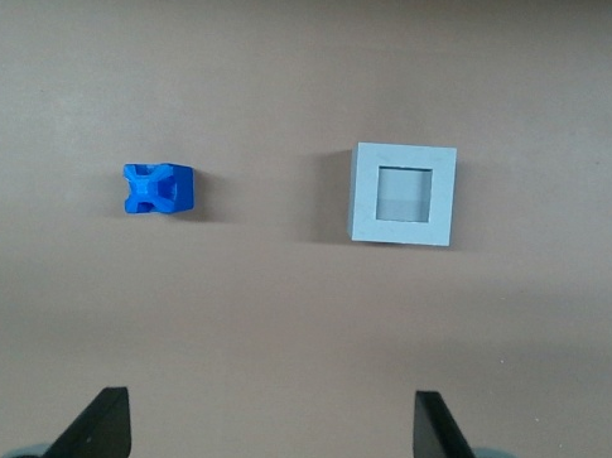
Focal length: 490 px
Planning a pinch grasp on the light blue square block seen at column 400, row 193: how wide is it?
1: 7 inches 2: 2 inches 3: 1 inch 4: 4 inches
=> 4
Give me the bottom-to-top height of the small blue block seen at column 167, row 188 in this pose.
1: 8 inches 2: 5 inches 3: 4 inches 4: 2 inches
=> 3
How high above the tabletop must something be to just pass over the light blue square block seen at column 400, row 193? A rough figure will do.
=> 3 inches
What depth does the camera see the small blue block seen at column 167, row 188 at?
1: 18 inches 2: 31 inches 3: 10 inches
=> 1
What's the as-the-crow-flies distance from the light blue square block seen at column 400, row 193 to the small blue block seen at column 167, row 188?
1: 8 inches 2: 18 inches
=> 1
